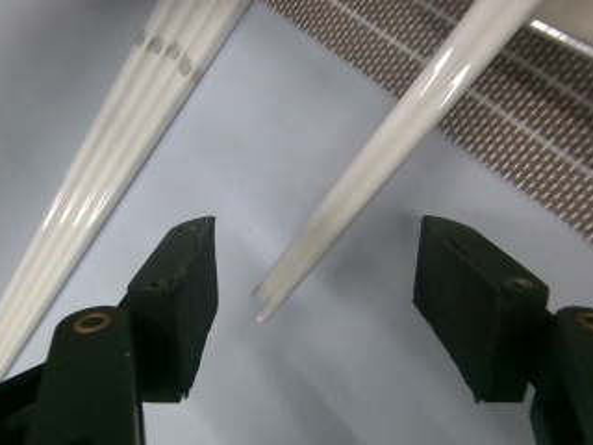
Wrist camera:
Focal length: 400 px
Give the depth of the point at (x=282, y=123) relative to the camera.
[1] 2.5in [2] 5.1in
2
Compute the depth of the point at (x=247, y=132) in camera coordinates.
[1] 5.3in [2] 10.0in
1
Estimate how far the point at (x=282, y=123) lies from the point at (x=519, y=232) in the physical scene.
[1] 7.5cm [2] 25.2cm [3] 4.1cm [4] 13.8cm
1
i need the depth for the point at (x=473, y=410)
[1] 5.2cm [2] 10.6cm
2
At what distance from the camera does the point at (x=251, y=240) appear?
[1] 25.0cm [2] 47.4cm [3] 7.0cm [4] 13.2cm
4
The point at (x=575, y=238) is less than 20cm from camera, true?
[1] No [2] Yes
2
